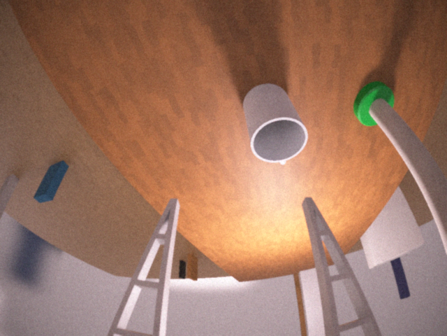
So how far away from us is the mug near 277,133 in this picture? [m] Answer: 0.315
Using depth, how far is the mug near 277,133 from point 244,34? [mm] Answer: 158
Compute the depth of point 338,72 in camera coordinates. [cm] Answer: 26.5
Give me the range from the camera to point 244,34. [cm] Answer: 23.0
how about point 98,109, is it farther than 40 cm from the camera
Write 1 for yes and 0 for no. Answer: 0
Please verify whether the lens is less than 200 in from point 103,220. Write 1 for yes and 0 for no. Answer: 1
